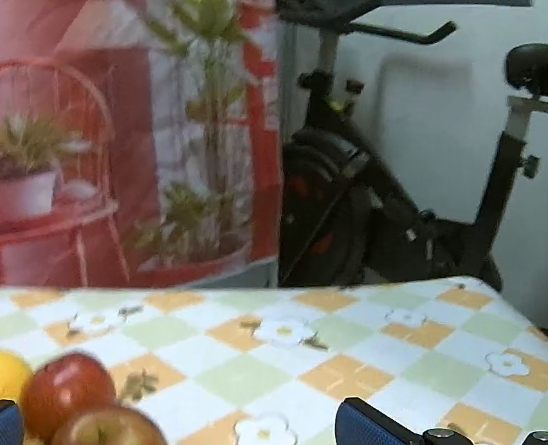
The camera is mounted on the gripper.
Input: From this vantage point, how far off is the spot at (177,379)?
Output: approx. 0.344 metres
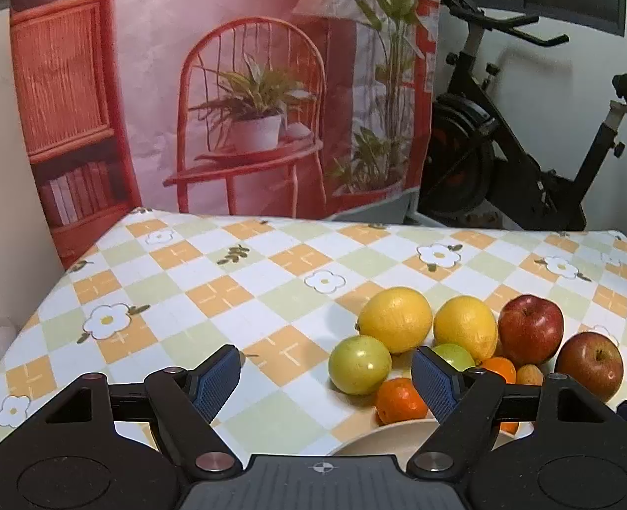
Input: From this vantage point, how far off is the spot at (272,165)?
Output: approx. 0.935 metres
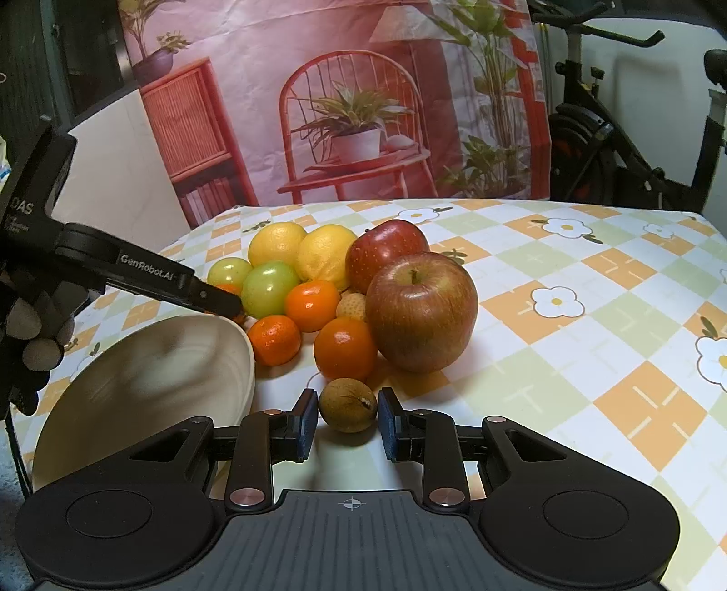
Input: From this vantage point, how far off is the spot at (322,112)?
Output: approx. 0.791 metres
